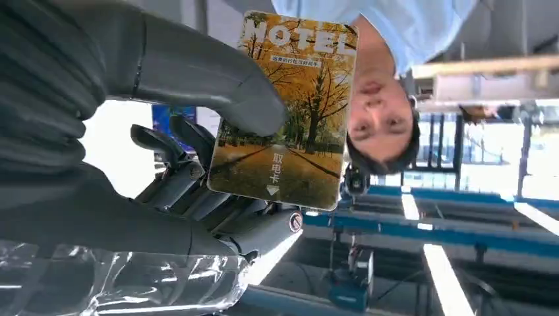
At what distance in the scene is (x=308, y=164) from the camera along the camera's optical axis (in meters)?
0.12

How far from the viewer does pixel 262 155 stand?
4.78 inches

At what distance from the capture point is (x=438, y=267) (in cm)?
270.1

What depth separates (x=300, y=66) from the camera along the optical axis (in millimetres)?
126

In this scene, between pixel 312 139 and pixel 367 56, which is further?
pixel 367 56

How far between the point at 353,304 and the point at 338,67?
2027mm

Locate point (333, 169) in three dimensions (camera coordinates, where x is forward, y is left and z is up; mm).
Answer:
(121, -23, -4)

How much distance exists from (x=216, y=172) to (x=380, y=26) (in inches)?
25.07

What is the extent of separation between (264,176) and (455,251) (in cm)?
416.3

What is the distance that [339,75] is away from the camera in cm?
12.6

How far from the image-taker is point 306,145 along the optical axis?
0.12 m

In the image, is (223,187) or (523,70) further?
(523,70)

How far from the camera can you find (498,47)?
6.808 ft

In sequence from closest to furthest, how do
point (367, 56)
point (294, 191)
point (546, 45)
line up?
point (294, 191), point (367, 56), point (546, 45)

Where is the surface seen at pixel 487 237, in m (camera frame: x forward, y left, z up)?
(3.328, -2.447, -0.913)

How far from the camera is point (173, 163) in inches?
6.23

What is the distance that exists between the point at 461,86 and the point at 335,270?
1.86 m

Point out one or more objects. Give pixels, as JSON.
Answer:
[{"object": "card", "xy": [287, 108]}]
